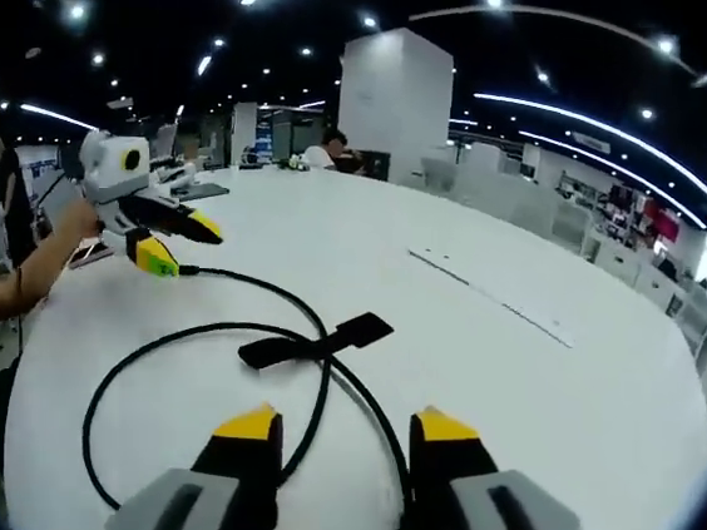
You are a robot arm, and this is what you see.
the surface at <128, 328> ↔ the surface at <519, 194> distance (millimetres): 1111
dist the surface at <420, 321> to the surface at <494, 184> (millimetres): 904
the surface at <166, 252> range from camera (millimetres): 187
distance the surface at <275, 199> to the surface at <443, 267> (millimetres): 482
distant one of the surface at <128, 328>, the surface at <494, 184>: surface at <494, 184>
